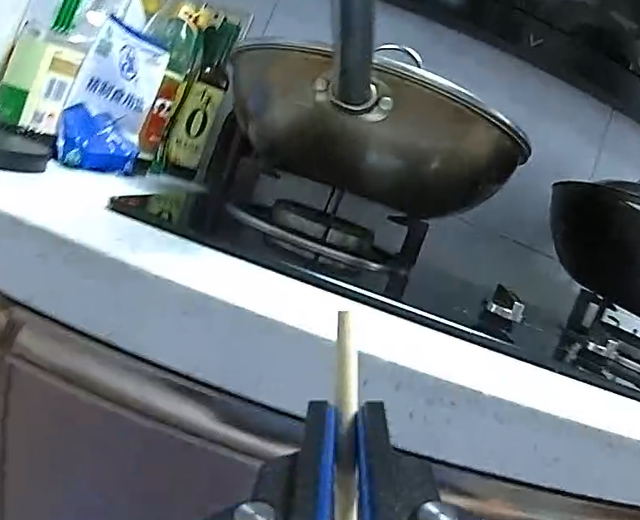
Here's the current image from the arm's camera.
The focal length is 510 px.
From the lens, the pale wooden chopstick located at 344,361 is about 12.8 centimetres away.
In this photo, of the spot at pixel 441,92 and the spot at pixel 181,415, the one closer to the camera is the spot at pixel 181,415.
The distance from the spot at pixel 356,241 to the pale wooden chopstick located at 344,361 is 40.6 centimetres.
Seen from the camera, the spot at pixel 618,132 lies at a depth of 74.9 centimetres.
The camera depth at the spot at pixel 356,241 is 53.1 centimetres.
Straight-line distance, the spot at pixel 441,92 to the spot at pixel 181,415: 28.9 centimetres.
